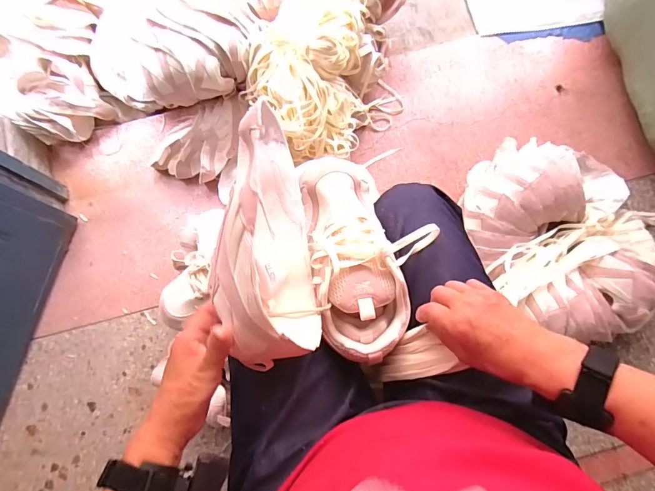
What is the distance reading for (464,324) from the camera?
0.345 meters

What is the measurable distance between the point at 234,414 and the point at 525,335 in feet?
1.033

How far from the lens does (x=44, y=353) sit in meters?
0.873

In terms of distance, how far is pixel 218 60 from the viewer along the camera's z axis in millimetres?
786

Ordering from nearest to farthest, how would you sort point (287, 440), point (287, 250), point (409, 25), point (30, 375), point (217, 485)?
point (217, 485) → point (287, 440) → point (287, 250) → point (30, 375) → point (409, 25)

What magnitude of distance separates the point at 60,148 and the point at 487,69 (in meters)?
1.159

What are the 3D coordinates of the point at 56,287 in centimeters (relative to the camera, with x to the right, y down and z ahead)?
(-64.4, 10.0, 91.0)

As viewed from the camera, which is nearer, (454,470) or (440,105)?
(454,470)

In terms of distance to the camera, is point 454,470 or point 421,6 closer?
point 454,470

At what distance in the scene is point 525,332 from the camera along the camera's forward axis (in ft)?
1.111

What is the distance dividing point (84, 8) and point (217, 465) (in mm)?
1162

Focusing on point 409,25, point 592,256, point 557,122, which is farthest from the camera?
point 409,25

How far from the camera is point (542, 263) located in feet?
2.483

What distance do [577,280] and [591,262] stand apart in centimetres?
4.5

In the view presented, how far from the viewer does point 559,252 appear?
2.523 feet

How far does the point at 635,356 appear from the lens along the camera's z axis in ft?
2.749

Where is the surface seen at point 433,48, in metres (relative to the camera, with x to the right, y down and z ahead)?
(0.295, -0.549, 1.066)

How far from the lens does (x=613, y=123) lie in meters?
0.958

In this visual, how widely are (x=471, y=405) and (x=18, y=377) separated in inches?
37.56

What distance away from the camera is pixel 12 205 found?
75.1cm

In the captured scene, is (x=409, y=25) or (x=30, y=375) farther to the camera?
(x=409, y=25)

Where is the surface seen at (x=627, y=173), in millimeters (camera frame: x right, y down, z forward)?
(734, -177, 938)

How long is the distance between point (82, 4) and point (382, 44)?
78.1 centimetres
